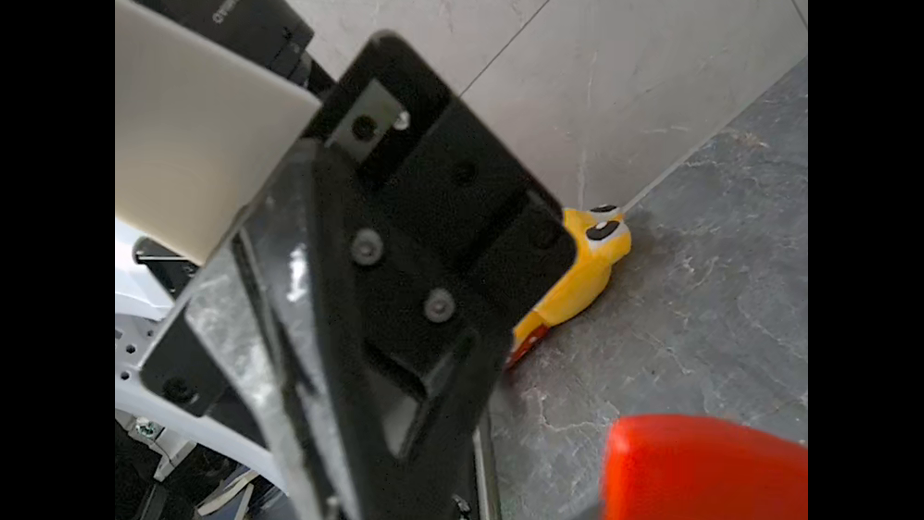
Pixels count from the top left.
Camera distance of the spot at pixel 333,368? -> The spot at pixel 333,368 sits about 101 millimeters away.
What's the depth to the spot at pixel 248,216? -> Its depth is about 134 millimeters.
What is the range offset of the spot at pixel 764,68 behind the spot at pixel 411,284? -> by 539 millimeters
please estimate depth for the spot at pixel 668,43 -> Estimated at 662 millimeters.
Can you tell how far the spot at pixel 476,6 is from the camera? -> Around 639 millimeters.
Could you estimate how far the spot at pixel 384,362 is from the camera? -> 137 millimeters, roughly.
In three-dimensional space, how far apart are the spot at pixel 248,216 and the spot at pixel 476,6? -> Close to 551 millimeters.
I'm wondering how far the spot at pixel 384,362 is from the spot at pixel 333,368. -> Around 37 millimeters, point to point.
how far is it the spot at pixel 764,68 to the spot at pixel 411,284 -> roughly 652 millimeters
